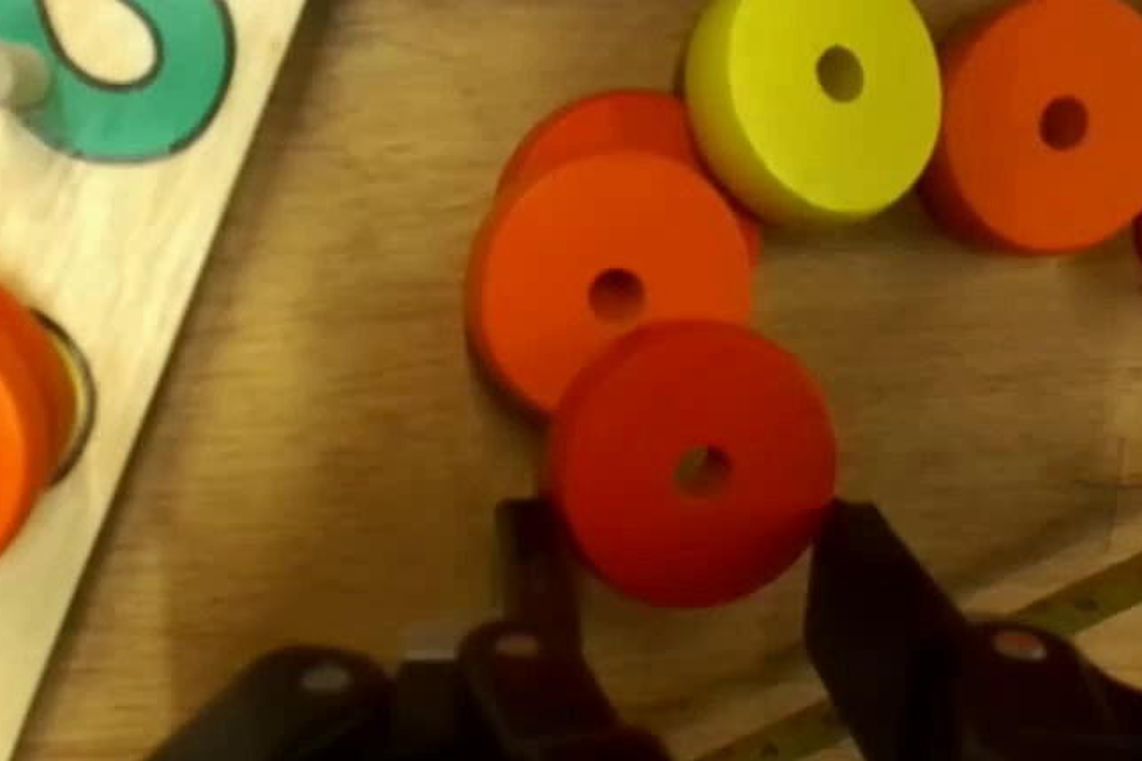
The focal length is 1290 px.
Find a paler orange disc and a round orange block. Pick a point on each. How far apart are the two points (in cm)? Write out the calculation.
Paler orange disc: pixel (588, 232), depth: about 16.3 cm
Round orange block: pixel (683, 419), depth: about 15.8 cm
Difference across the image: about 2.6 cm
Depth difference = 16.3 - 15.8 = 0.5 cm
Straight-line distance = sqrt(difference across the image^2 + depth difference^2) = sqrt(2.6^2 + 0.5^2) = 2.6 cm
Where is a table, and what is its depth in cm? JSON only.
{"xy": [1089, 382], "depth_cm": 19.8}
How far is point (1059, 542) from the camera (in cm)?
20.2
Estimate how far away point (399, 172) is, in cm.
17.8
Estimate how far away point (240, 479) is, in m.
0.182
